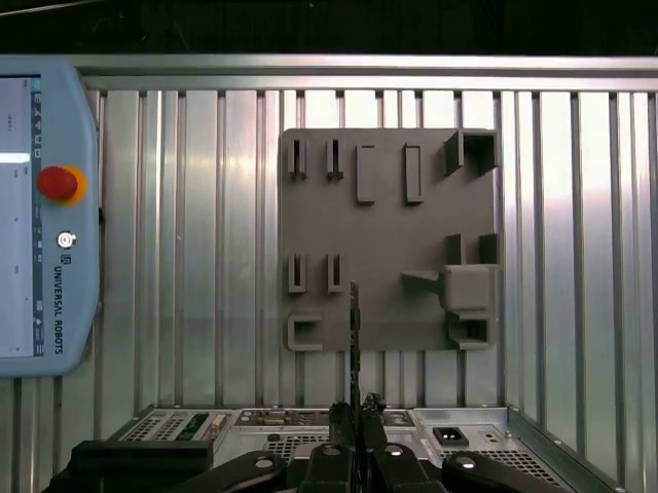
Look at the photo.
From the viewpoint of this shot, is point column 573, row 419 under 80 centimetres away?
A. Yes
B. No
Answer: A
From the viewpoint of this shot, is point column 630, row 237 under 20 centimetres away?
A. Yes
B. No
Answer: B
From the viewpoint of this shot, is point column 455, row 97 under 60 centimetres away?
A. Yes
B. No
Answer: A
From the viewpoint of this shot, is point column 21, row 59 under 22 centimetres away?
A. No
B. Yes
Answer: A
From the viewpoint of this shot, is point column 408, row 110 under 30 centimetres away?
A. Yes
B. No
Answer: B
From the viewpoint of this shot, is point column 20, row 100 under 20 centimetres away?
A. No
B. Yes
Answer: A
